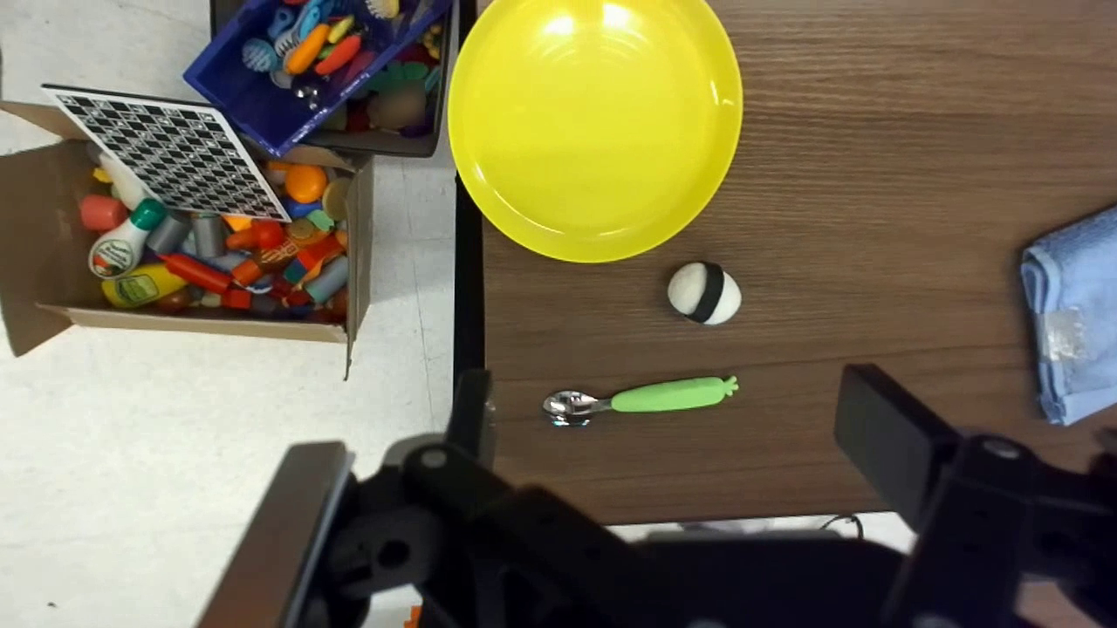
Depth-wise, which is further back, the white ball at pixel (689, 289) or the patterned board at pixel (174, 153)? the patterned board
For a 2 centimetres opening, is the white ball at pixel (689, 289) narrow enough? no
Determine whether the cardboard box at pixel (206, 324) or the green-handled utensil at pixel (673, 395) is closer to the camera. the green-handled utensil
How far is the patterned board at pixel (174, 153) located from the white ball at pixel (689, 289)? 71.8 centimetres
